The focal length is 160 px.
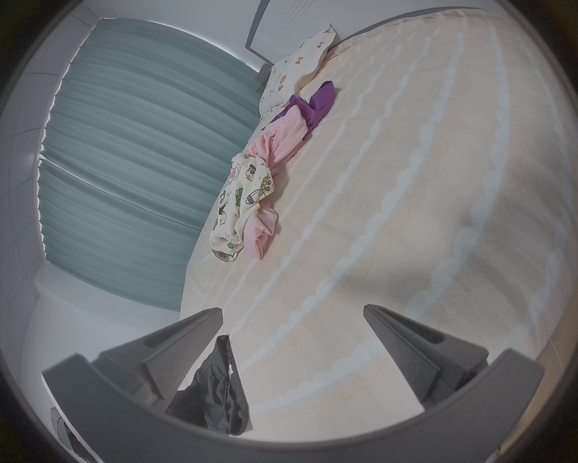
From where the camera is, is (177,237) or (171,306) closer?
(177,237)

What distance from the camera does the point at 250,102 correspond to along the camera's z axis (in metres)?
1.195

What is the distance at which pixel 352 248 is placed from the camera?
0.500 ft

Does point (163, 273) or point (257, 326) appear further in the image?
point (163, 273)

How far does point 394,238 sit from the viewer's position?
121mm

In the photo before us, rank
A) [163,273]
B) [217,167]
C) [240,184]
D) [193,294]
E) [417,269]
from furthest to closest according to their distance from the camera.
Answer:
[163,273] > [217,167] > [193,294] > [240,184] > [417,269]

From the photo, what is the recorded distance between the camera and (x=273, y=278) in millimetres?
240

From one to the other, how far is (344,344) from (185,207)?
1784 millimetres

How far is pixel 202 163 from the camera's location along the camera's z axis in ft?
4.320

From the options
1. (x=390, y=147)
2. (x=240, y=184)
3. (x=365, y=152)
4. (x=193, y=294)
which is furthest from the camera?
(x=193, y=294)

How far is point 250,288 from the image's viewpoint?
0.936ft

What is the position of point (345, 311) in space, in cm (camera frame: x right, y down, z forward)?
(5.4, 7.5, 13.2)

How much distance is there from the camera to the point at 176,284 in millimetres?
1834

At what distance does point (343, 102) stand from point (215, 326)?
1.326 ft

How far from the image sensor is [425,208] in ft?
0.345

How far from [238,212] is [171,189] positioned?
1.508m

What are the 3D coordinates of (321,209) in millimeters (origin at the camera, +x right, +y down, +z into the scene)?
(45, -30, 209)

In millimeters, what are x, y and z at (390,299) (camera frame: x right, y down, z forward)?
(82, 54, 106)

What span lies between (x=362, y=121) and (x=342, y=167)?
0.089 metres

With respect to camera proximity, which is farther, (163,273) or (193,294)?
(163,273)

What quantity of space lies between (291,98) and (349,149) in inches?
10.04

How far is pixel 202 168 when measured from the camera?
133.9 centimetres

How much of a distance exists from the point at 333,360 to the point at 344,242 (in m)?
0.119
